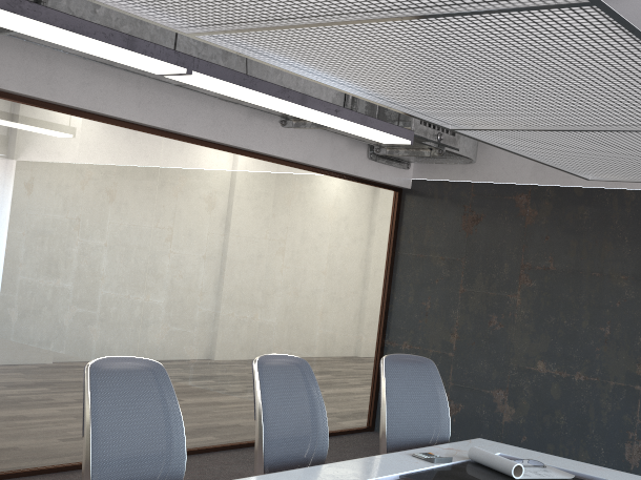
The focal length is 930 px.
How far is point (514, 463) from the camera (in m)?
4.46
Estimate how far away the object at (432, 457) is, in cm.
447.7
